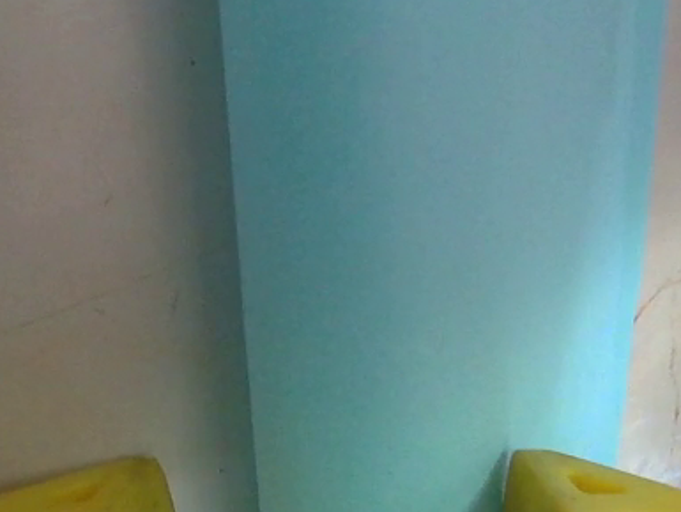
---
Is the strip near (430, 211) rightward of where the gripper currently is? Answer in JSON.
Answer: {"answer": true}
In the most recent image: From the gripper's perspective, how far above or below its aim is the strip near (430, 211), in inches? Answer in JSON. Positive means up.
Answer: {"up_in": 1.2}
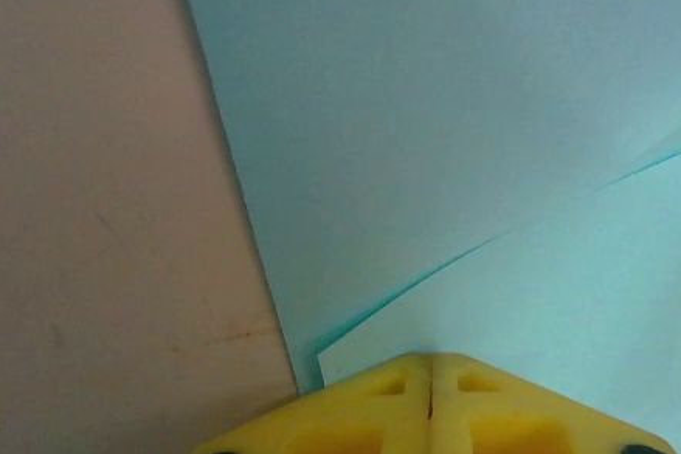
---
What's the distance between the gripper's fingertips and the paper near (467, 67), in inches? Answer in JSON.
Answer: {"answer_in": 1.9}
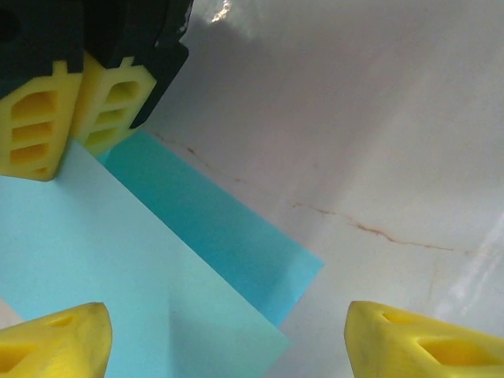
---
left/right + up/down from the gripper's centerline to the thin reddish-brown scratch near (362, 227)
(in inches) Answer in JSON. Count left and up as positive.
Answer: {"left_in": -2.0, "up_in": 0.2}
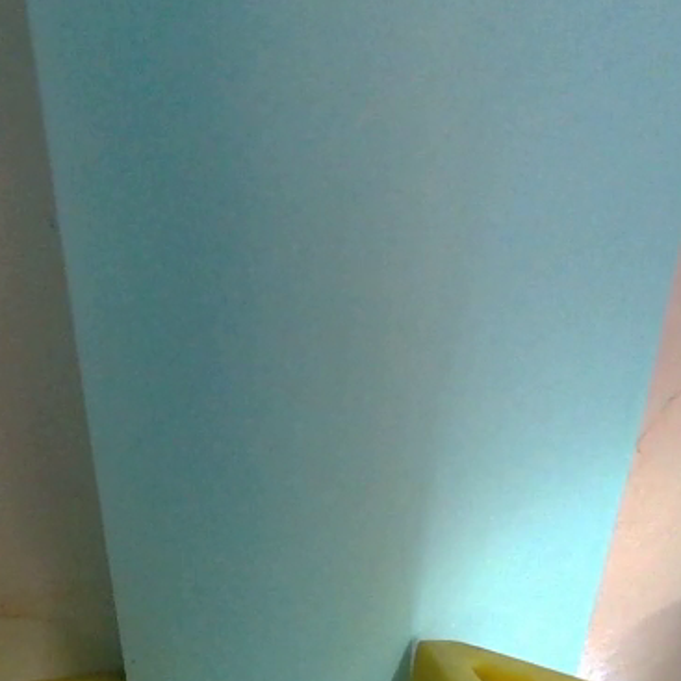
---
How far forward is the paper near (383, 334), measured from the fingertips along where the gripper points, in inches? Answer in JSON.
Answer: {"answer_in": 0.3}
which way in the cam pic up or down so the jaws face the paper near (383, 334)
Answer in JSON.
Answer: {"answer": "up"}
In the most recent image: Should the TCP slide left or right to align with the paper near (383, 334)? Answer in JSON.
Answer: {"answer": "right"}
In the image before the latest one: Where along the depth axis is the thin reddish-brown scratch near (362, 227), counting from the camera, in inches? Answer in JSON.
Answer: {"answer_in": 5.0}
